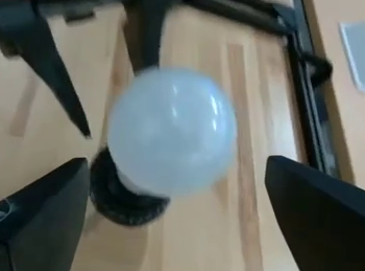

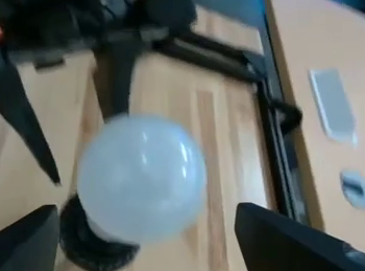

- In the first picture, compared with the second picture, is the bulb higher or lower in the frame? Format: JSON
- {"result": "higher"}
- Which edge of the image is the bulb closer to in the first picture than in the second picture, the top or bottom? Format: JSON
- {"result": "top"}
